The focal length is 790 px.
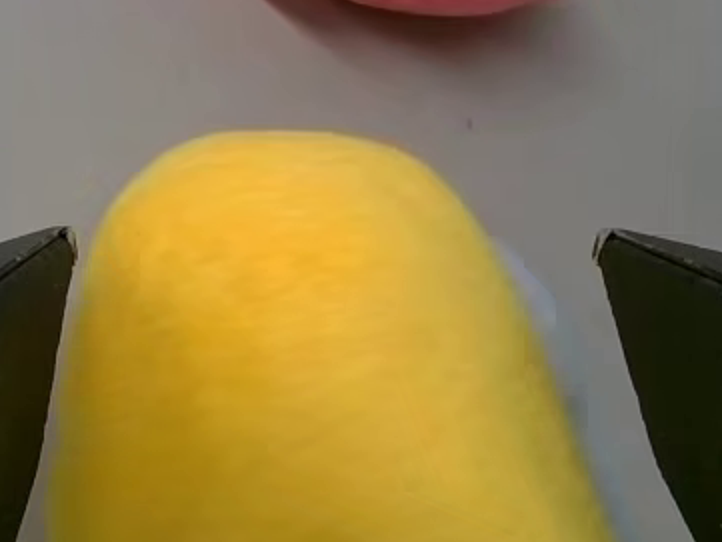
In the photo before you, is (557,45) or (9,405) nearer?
(9,405)

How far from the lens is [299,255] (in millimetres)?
94

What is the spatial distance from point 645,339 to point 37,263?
71 millimetres

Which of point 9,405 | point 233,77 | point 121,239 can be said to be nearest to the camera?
point 9,405

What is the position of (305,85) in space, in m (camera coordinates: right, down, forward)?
(-0.013, -0.042, 0.176)

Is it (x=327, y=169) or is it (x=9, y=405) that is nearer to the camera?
(x=9, y=405)

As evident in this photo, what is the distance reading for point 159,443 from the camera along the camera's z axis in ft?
0.288

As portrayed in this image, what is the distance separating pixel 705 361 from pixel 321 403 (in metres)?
0.040

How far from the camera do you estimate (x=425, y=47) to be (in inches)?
7.65

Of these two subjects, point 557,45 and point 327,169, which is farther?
point 557,45

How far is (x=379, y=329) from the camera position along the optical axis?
0.090 metres

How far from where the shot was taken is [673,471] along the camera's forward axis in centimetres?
9.4

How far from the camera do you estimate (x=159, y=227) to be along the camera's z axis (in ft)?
0.327

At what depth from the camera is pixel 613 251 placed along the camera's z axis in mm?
107

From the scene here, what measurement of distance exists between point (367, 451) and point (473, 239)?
3.9 centimetres

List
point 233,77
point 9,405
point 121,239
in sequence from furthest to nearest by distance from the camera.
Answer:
point 233,77, point 121,239, point 9,405

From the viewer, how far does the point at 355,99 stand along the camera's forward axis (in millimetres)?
179

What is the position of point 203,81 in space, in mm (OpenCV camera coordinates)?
(-34, -41, 166)

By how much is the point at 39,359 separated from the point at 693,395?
0.070 m

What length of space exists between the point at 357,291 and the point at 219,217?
2.0cm

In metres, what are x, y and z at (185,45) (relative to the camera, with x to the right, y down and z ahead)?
(-0.039, -0.050, 0.169)

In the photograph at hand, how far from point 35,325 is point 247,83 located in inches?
3.93

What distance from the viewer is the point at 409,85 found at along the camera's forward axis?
0.187 m
